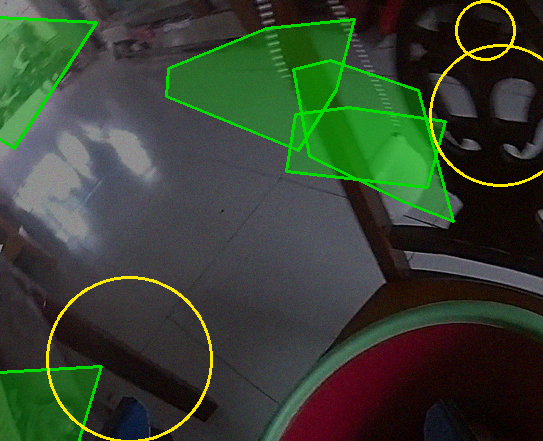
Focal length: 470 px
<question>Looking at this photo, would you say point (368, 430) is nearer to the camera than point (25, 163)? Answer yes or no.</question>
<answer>Yes.</answer>
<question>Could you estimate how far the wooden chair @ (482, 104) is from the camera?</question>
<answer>About 0.38 m.</answer>
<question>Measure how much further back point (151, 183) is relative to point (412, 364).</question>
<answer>About 1.77 m.</answer>
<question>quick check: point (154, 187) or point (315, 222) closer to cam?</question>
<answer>Point (315, 222).</answer>
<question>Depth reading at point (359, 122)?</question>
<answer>About 1.62 m.</answer>
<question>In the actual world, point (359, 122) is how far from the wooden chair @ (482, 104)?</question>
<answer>About 1.27 m.</answer>
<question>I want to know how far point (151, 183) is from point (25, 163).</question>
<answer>About 2.06 m.</answer>
